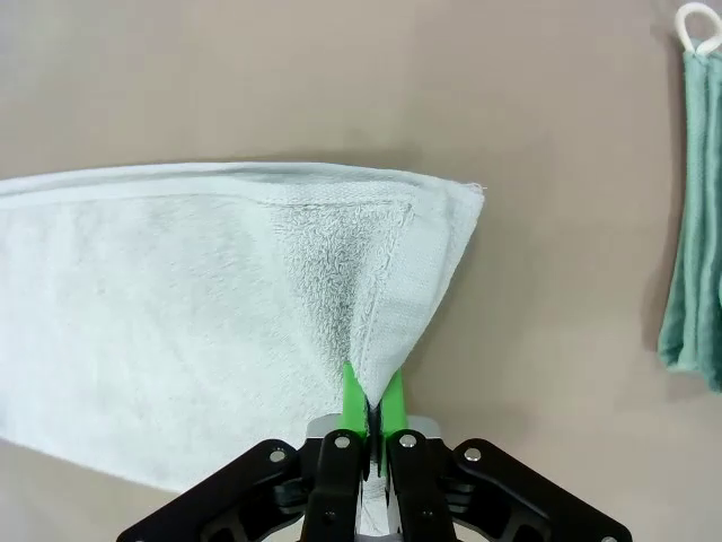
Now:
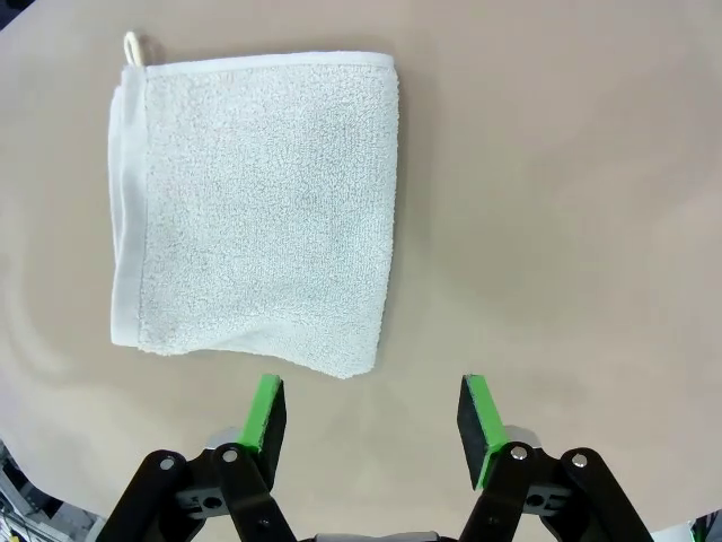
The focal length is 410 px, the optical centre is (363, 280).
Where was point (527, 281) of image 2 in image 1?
hidden
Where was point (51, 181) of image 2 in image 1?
out of view
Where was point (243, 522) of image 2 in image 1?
on the gripper
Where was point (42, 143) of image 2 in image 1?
out of view
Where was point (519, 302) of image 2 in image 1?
hidden
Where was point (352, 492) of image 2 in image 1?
out of view
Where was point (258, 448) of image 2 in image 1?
on the gripper
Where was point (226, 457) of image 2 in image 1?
on the gripper
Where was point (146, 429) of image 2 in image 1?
out of view
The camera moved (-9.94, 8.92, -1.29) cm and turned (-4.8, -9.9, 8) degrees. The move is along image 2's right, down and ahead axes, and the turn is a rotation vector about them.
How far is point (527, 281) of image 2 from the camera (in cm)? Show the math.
Match in image 1: hidden, so can't triangulate
Estimated depth ≈ 22.9 cm
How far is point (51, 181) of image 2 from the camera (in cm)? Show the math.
Match in image 1: out of view, so can't triangulate
Estimated depth ≈ 25.1 cm
